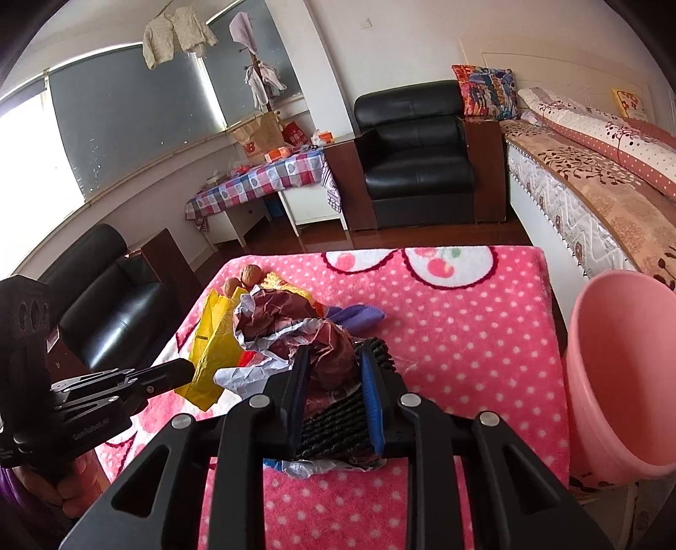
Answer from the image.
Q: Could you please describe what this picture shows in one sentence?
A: A gripper reaches toward a pile of crumpled wrappers and other odds and ends on a table covered with a pink polka-dot cloth in a bedroom.
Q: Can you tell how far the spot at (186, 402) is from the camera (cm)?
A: 25.5 cm
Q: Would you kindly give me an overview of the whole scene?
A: The photo shows a room with black armchairs, a bed with patterned bedding, and a window with clothes hanging near it. In the foreground, a black gripper is over a pink dotted cloth holding a heap of crumpled wrappers and other items. A pink bin stands on the right, and a smaller table with a checked cloth is by the window.
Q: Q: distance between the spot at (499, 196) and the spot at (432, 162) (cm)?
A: 37.8 cm
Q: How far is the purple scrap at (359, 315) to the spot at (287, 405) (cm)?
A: 18.5 cm
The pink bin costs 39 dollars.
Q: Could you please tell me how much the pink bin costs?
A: 39 dollars
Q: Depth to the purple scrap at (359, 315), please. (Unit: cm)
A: 25.9 cm
